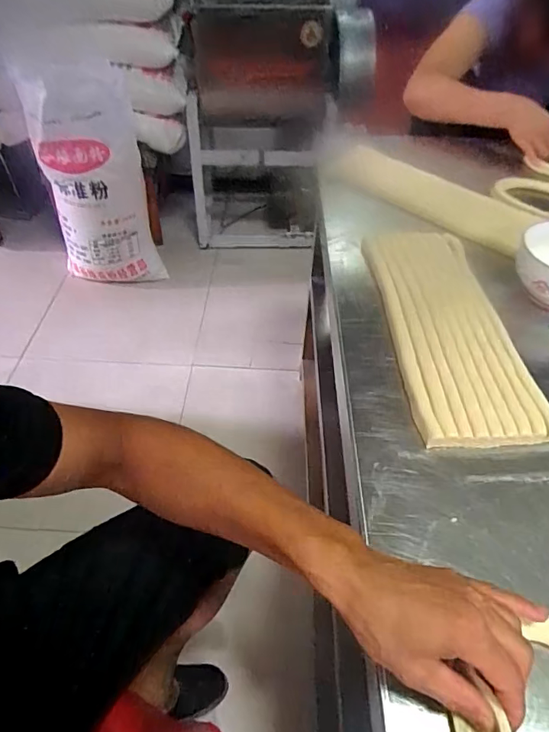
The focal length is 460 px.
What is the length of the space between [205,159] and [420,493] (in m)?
1.902

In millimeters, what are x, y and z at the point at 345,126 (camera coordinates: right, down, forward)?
(270, -906, 1764)

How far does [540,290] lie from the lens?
622 mm

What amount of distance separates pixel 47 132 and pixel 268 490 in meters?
1.642

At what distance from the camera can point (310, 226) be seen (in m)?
2.147

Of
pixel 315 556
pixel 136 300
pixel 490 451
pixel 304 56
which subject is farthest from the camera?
pixel 136 300

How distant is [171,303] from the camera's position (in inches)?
75.61

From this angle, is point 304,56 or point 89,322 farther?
point 89,322

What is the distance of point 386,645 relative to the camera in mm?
309

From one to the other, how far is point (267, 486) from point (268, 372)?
1224mm

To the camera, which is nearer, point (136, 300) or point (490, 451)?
point (490, 451)

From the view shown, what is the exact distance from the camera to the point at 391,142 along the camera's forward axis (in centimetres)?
114.8

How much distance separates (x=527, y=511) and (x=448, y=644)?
0.198m

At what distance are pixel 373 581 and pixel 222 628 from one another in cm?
90.8

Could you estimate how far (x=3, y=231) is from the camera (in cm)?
214.8

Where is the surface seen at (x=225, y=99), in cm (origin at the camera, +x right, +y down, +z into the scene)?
(-19.7, -106.2, 186.0)

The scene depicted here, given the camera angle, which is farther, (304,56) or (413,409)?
(304,56)

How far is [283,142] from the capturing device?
77.39 inches

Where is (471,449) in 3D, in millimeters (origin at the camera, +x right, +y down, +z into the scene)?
(207, 88, 486)

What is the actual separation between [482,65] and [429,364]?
1015 mm

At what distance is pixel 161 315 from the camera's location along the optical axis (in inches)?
76.47

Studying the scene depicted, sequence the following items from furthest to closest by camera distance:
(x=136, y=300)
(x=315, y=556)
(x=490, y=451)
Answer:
(x=136, y=300), (x=490, y=451), (x=315, y=556)

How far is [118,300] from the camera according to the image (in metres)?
2.017
